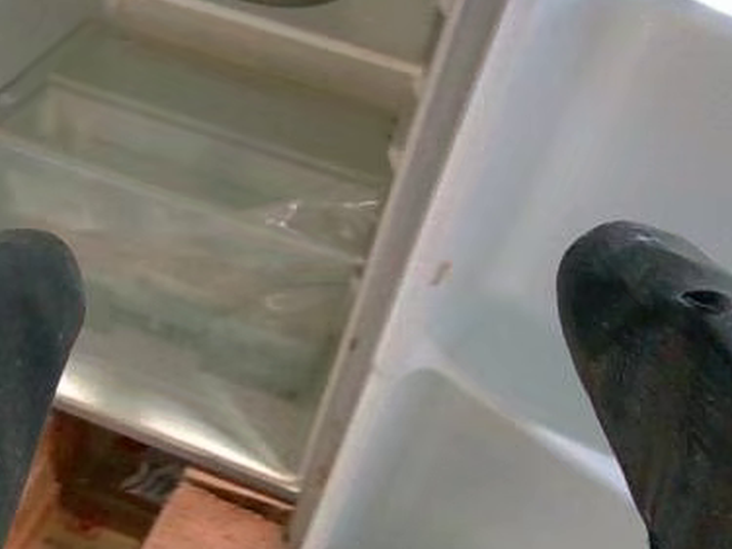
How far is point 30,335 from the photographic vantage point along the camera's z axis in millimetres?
81

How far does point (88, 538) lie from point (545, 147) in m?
0.766

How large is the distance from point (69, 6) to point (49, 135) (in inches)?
5.33

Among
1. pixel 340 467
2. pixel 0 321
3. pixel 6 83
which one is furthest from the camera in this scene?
pixel 6 83

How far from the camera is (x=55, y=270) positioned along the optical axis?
0.090 m

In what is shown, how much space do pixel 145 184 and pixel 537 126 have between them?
436mm

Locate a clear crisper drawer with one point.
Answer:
(200, 178)

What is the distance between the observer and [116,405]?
756 millimetres

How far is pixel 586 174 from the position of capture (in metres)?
0.316

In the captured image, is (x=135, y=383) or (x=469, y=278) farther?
(x=135, y=383)

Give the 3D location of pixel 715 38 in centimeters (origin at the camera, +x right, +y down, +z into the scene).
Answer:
(10.8, -7.3, 25.1)

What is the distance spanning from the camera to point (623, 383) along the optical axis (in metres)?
0.091

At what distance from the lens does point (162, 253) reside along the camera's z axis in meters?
0.731

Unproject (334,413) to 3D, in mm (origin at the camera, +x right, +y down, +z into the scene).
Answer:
(-25, 108, 619)

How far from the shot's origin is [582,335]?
0.098 m

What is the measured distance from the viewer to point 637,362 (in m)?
0.087

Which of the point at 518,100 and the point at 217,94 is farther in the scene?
the point at 217,94

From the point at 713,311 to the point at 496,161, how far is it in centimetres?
26.6
